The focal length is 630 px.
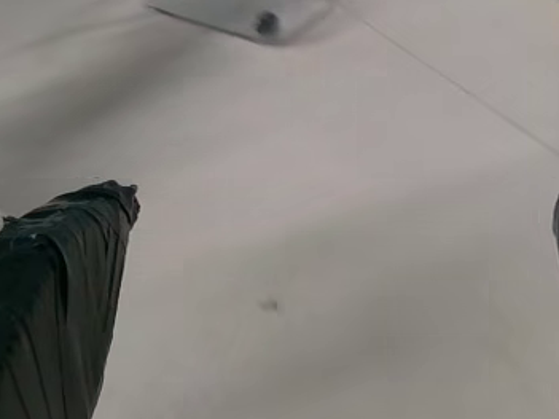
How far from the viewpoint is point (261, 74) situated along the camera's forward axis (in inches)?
17.49

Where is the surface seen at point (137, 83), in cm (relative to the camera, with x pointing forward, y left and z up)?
(42.7, 9.8, 8.7)

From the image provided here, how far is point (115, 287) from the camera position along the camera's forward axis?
9.6 cm

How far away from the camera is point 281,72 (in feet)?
1.468

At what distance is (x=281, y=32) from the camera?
48.6cm

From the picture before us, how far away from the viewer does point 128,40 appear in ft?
1.540

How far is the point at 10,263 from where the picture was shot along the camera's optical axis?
7.0 cm

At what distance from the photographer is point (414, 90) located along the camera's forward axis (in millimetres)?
441

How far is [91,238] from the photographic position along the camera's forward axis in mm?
83

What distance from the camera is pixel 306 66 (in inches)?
17.89
